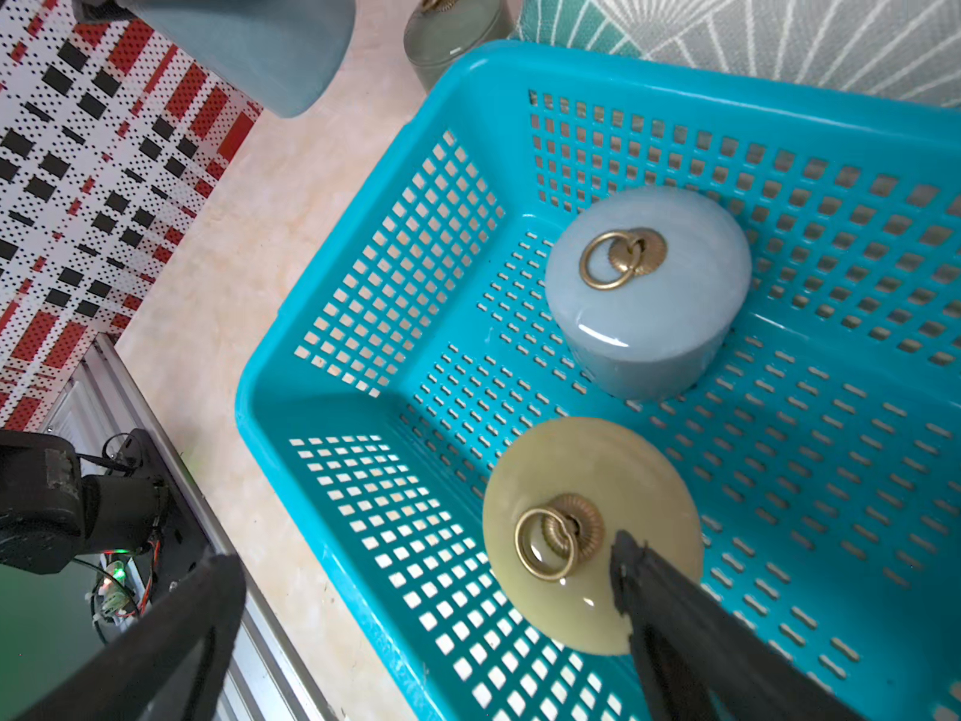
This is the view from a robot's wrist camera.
Prompt: Lateral offset direction of the basket at x=827, y=441 relative to the TCP: left or right?
Response: Right

Prompt: how far forward along the tool axis is the basket at x=827, y=441 relative to the finger tips
Response: 9.9 centimetres

